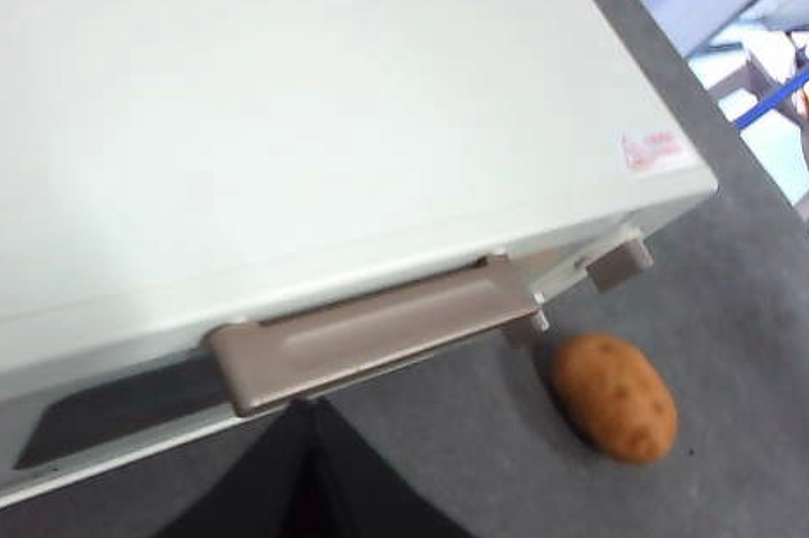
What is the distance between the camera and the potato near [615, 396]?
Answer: 50.0cm
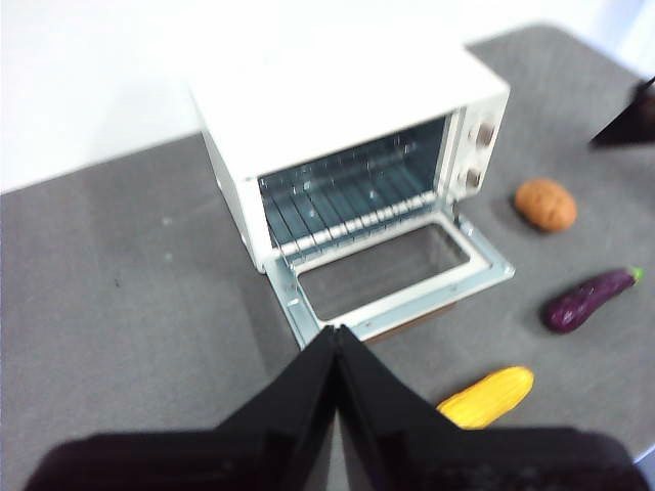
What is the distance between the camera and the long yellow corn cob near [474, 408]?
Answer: 49.6cm
